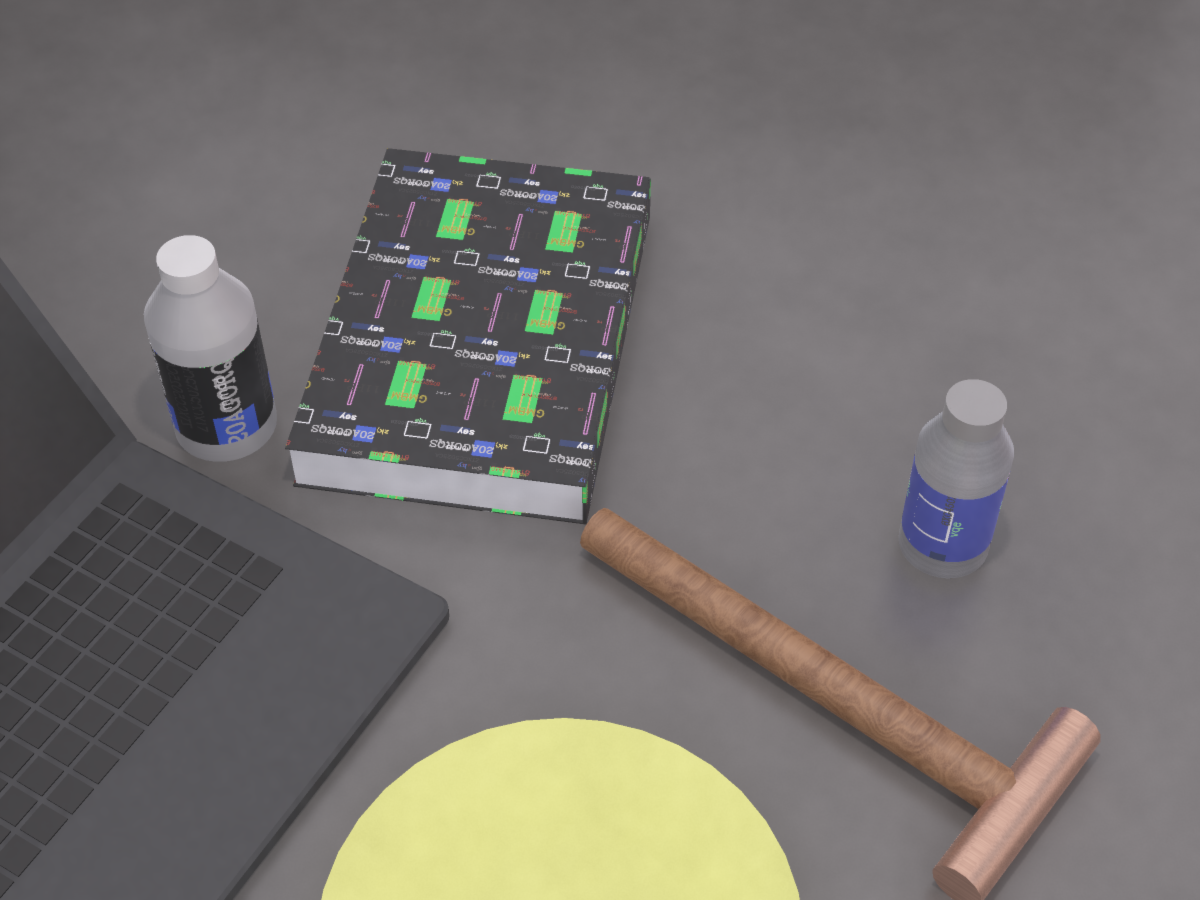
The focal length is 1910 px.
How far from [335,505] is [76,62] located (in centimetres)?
42.6

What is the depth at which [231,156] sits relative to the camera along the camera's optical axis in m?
1.226

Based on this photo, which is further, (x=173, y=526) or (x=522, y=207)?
(x=522, y=207)

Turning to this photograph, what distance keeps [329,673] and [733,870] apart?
22.8 centimetres

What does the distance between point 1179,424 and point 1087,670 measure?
182mm

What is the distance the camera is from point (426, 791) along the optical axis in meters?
0.919

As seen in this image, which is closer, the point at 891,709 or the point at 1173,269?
the point at 891,709

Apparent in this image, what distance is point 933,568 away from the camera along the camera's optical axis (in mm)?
1015

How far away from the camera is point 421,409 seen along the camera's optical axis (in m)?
1.049

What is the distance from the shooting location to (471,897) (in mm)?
900

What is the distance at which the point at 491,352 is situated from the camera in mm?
1075

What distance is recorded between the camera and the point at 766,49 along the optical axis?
1.291 m

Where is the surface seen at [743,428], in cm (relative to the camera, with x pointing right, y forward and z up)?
(8.1, 108.4, 1.2)

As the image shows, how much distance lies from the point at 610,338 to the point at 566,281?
0.051 metres

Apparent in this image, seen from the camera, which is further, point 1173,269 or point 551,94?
point 551,94

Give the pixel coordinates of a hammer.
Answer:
(871,709)

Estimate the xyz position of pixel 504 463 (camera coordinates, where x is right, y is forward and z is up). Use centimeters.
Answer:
(-5.1, 102.5, -0.7)

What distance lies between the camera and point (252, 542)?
102.0 centimetres
